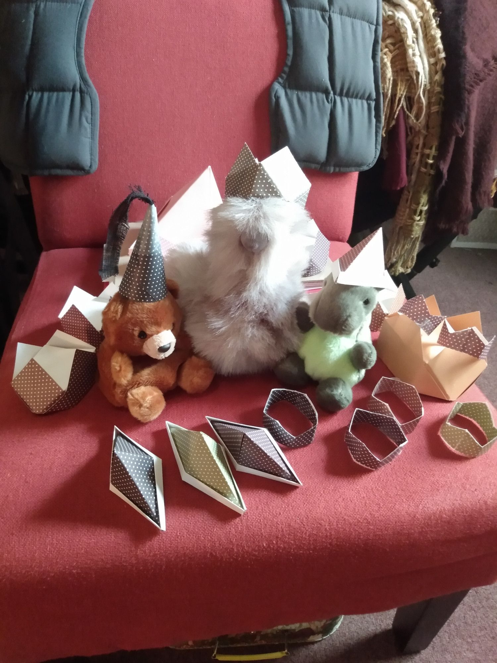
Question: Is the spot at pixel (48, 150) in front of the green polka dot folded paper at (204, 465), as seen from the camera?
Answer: no

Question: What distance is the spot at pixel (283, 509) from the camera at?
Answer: 63.2 centimetres

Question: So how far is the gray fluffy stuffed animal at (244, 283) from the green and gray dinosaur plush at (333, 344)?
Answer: 13.3 centimetres

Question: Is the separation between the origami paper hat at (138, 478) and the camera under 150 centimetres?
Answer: yes

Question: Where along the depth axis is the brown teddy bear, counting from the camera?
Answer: 67.0 centimetres

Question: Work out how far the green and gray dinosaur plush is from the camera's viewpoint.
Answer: 71.1 centimetres

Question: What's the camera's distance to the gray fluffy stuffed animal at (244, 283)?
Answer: 66.8 centimetres

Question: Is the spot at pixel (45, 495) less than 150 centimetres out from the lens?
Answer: yes

